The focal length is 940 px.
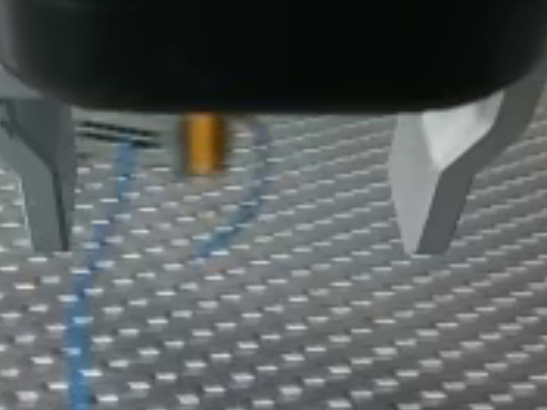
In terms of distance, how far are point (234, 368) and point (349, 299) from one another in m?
0.082

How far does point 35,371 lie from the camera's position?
373 millimetres

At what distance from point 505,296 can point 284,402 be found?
0.153 meters

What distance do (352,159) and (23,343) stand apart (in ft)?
0.839

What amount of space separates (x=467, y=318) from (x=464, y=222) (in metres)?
0.087

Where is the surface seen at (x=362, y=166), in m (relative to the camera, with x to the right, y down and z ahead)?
(0.052, -0.023, 0.567)

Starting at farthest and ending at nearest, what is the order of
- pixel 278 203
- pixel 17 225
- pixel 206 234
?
pixel 278 203 > pixel 206 234 > pixel 17 225

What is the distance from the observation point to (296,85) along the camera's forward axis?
9.2cm

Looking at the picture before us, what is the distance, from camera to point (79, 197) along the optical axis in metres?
0.474

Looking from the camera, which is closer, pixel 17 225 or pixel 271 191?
pixel 17 225

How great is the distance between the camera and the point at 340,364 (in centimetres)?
41.9

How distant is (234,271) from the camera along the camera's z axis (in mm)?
455

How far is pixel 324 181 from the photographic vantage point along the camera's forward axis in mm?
545

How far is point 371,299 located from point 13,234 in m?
0.173

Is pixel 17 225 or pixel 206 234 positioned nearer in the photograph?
pixel 17 225

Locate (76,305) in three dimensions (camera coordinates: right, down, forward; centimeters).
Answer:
(-8.6, 4.4, 40.8)

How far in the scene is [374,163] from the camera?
1.882 feet

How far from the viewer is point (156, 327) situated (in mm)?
412

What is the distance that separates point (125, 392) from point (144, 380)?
1.1cm

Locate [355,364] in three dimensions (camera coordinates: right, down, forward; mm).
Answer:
(36, 70, 426)

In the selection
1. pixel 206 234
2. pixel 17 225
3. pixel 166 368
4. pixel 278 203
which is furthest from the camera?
pixel 278 203

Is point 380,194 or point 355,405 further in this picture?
point 380,194

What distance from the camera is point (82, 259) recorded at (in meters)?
0.435
